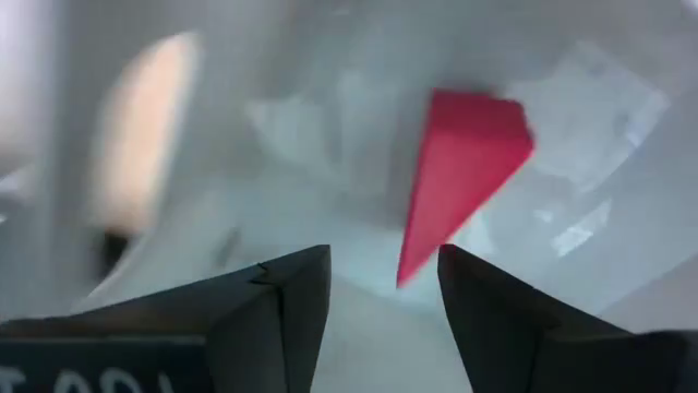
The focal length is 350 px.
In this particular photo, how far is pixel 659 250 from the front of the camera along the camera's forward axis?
5.76 inches

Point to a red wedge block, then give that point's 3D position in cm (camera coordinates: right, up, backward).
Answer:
(464, 174), at (3.1, 0.7, -9.7)

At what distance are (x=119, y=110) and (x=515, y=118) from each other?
0.128m

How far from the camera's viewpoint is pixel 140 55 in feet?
0.357

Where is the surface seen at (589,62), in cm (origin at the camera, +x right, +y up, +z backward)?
(7.0, 4.1, -10.4)

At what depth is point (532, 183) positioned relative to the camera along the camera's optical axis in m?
0.129

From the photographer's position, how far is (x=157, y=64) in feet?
0.362

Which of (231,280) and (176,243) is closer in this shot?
(231,280)

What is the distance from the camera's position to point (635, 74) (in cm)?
10.6

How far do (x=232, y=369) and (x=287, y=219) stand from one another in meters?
0.105

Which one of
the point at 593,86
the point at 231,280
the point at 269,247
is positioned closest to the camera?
the point at 231,280

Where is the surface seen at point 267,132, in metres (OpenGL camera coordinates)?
(-0.029, 0.023, -0.121)

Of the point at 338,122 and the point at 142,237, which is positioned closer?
the point at 338,122

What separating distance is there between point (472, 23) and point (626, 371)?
0.091m

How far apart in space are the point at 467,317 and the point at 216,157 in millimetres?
100

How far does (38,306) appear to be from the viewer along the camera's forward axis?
0.155 metres

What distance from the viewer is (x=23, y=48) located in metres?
0.108

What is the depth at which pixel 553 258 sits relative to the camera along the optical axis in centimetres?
15.1
